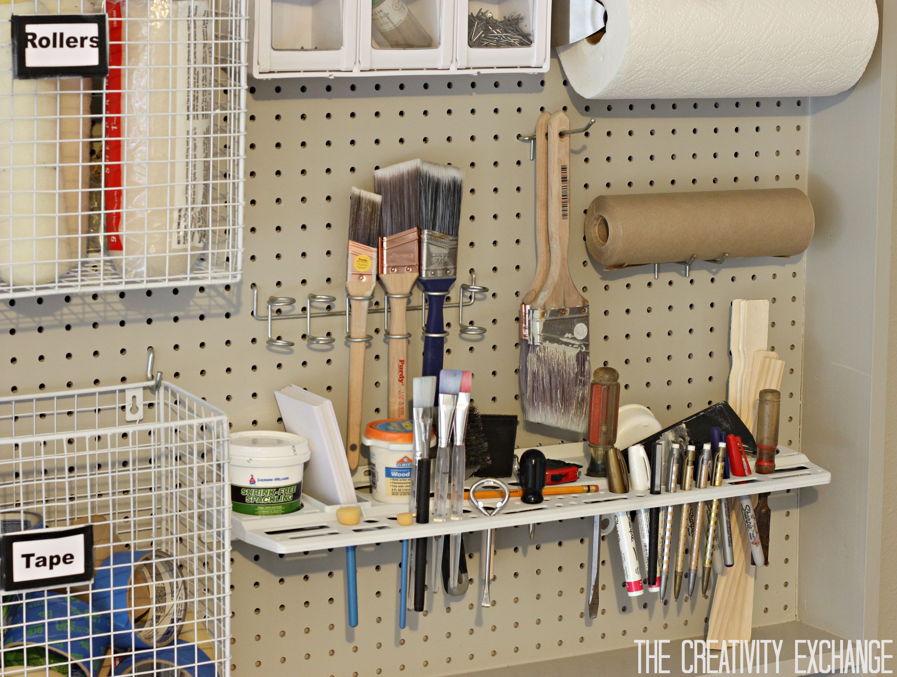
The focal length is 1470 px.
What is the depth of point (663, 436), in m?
1.414
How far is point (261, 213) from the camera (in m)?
1.333
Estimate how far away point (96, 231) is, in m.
1.171
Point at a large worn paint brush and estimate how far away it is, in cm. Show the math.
Position in the image: (558, 310)
Opposite edges: (558, 426), (561, 110)
Apparent size = sqrt((561 - 558)^2 + (426 - 110)^2) = 316 px
Physical size: about 30.1 cm
Distance = focal length * physical size / apparent size = 1470 * 30.1 / 316 = 140.0 cm
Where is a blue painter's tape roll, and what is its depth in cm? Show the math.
Position in the image: (140, 599)
Opposite edges: (124, 550), (157, 647)
Apparent size = sqrt((157 - 124)^2 + (647 - 550)^2) = 102 px
Physical size: about 8.2 cm
Distance = focal length * physical size / apparent size = 1470 * 8.2 / 102 = 118.2 cm
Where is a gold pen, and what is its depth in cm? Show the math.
Position in the image: (684, 520)
Opposite edges: (676, 597), (691, 444)
Apparent size = sqrt((691 - 676)^2 + (597 - 444)^2) = 154 px
Physical size: about 15.1 cm
Distance = focal length * physical size / apparent size = 1470 * 15.1 / 154 = 144.1 cm
